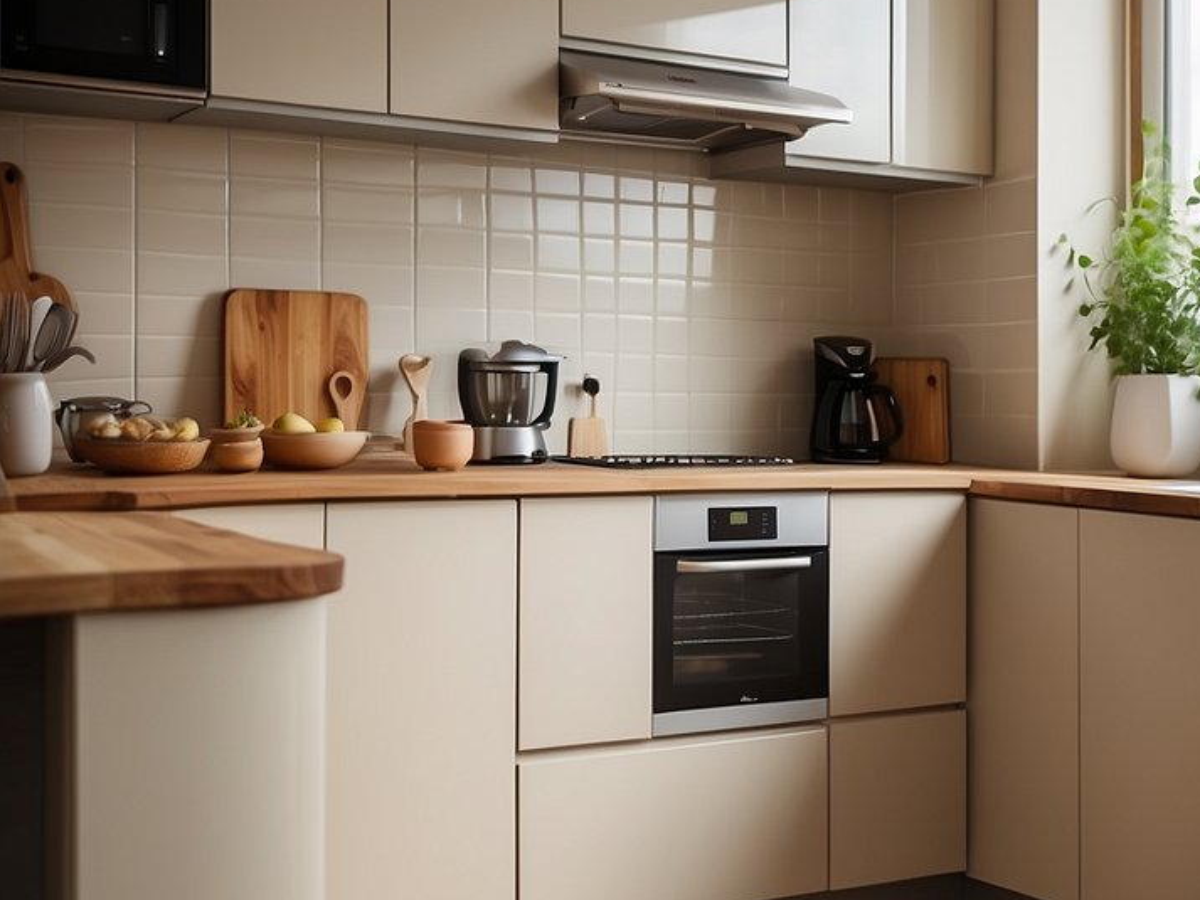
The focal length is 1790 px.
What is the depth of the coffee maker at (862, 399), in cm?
410.5
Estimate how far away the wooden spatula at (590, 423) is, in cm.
386.9
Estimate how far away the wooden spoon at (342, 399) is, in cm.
356.2
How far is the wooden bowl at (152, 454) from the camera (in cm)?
302.1
